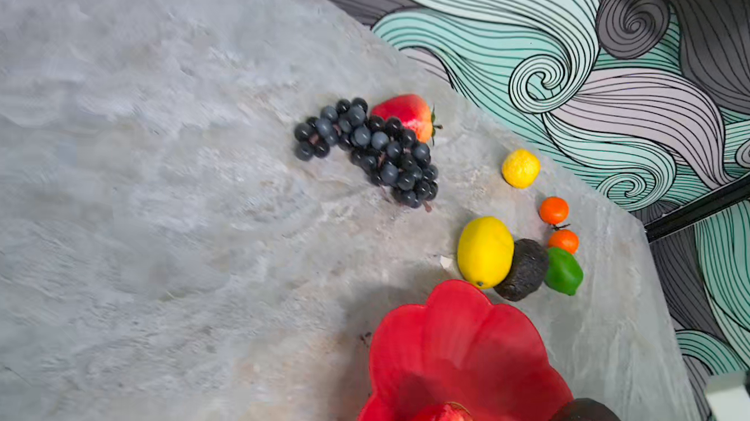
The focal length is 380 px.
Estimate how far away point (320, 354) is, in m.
0.314
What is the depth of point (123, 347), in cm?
24.2
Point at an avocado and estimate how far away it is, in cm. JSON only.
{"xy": [522, 282], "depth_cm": 45.1}
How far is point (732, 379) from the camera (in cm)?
21.0
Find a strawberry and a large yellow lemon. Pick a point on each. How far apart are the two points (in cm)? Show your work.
Strawberry: pixel (414, 103), depth ≈ 45.2 cm
Large yellow lemon: pixel (485, 244), depth ≈ 41.6 cm
Difference across the image ≈ 17.8 cm
Depth difference = 45.2 - 41.6 = 3.6 cm
Total distance = √(difference across the image² + depth difference²) = √(17.8² + 3.6²) = 18.2 cm
